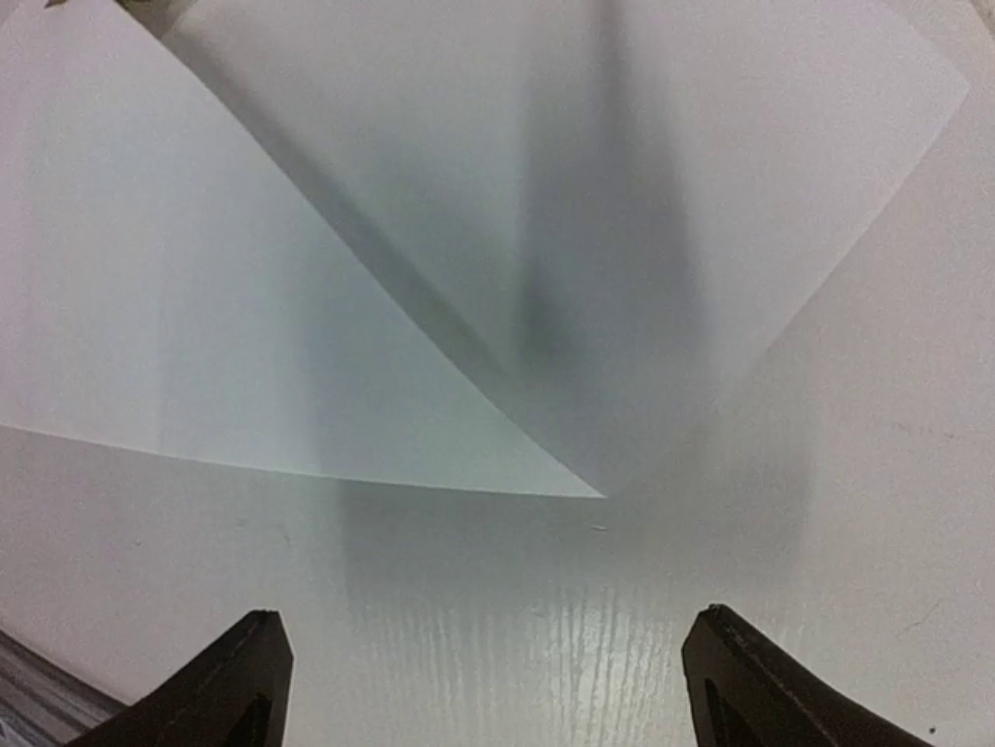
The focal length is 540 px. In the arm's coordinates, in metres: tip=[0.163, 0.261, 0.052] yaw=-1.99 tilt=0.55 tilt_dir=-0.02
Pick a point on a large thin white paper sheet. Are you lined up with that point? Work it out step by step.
Large thin white paper sheet: at (188, 315)
Where the gripper would land: (542, 554)
Error right in the picture ≈ -0.134 m
Error up in the picture ≈ 0.079 m
Picture right, in the arm's axes = (cos(yaw), sin(yaw)) = (cos(-1.99), sin(-1.99)) = (-0.407, -0.913)
Picture up, in the arm's axes = (-sin(yaw), cos(yaw)) = (0.913, -0.407)
Move = error right · picture right + error up · picture up = -0.134 · (-0.407, -0.913) + 0.079 · (0.913, -0.407) = (0.127, 0.090) m
Goal = tip + move = (0.163, 0.261) + (0.127, 0.090) = (0.290, 0.351) m
Distance to move = √(0.127² + 0.090²) = 0.156 m
Lined up (within 0.02 m)? 0.156 ≥ 0.02, so no
